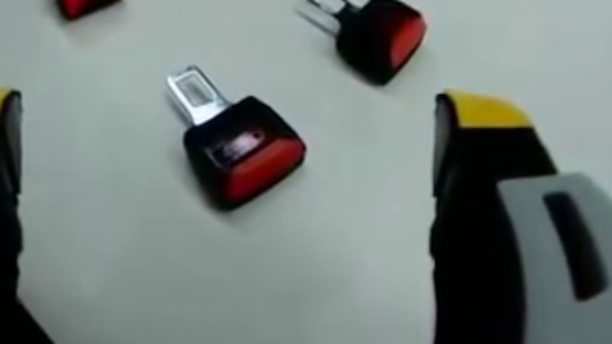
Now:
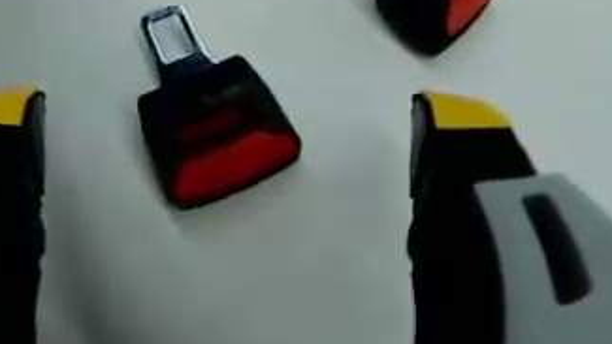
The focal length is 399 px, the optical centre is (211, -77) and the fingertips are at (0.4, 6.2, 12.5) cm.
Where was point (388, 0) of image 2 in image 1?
[347, 50]
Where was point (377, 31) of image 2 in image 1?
[341, 72]
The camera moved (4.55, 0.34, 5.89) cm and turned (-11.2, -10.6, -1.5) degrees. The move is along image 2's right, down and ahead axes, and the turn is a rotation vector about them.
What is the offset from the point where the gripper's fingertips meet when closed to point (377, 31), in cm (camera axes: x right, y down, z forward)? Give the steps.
In image 1: (341, 72)
Lens distortion: large, but it has little effect on this depth
Corrected for the turn = (341, 72) rotated by (11.2, 10.6, 1.5) degrees = (416, 0)
Disparity in x = 416 - 377 = 39 px
Pixels from centre = 416 - 211 = 205 px
Depth = (focal length * move right - pixels from centre * move ahead) / disparity = (399 * 4.55 - 205 * 5.89) / 39 = (1815.45 - 1207.45) / 39 = 608 / 39 = 15.6 cm
Right of the camera ~ 7.1 cm
Down from the camera ~ 4.6 cm
Offset = (right, down, depth) - fingertips = (7.1, 4.6, 15.6) - (0.4, 6.2, 12.5) = (6.7, -1.6, 3.1) cm
Between the fingers? no
